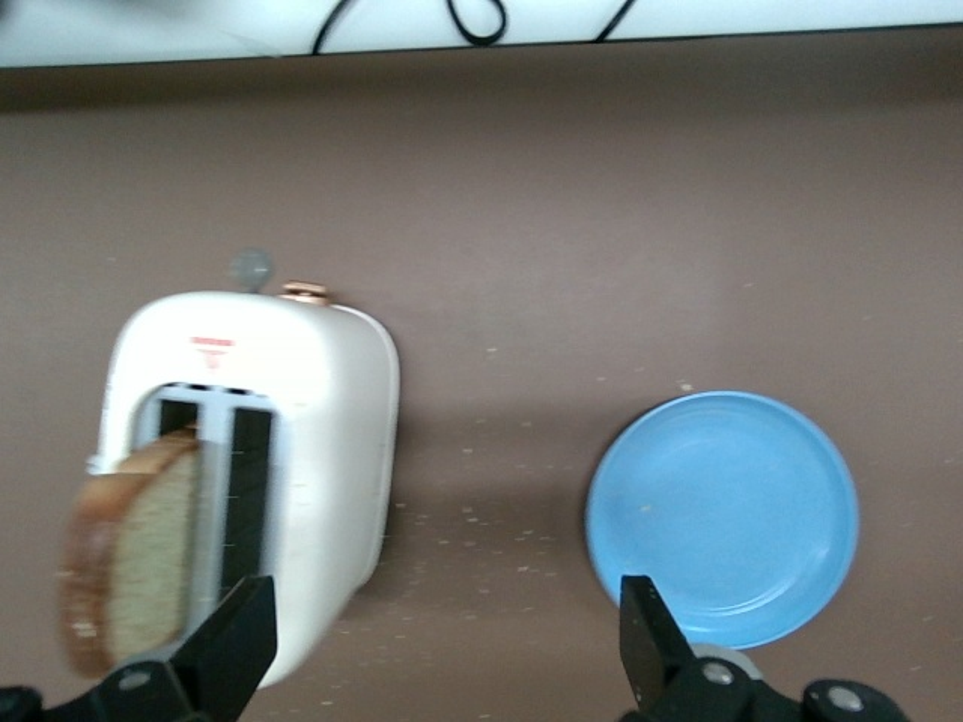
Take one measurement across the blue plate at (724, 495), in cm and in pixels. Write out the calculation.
Actual size ≈ 19.9 cm
Opposite edges: (608, 452), (842, 580)
Apparent size = √((842 - 608)² + (580 - 452)²) = 267 px
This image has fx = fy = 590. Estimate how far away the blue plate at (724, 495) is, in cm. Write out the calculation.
Distance = focal length · actual size / apparent size = 590 · 19.9 / 267 = 44.0 cm
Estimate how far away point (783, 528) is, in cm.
45.0
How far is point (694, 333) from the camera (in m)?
0.46
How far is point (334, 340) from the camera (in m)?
0.33
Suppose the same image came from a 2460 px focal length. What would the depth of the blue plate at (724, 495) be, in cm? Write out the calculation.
Distance = focal length · actual size / apparent size = 2460 · 19.9 / 267 = 183.3 cm
